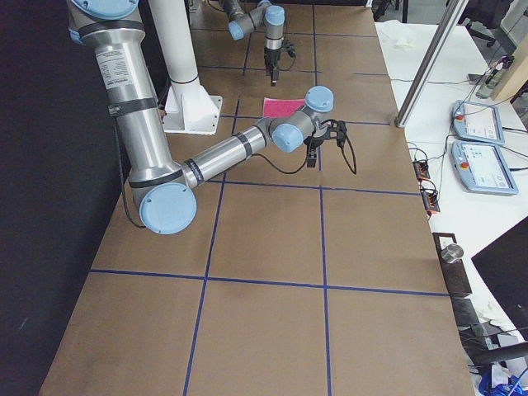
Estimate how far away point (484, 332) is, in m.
1.009
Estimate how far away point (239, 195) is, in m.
1.218
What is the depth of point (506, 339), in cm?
97.9
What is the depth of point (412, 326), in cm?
93.5
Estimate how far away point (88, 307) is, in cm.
97.0
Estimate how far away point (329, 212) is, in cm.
117.4
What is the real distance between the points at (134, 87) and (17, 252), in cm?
60.3
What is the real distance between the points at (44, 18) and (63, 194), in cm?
51.4
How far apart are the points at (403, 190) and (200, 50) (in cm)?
138.2
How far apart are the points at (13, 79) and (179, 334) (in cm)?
81.2
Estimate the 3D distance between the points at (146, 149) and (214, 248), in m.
0.552
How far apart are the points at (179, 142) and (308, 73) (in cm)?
82.5
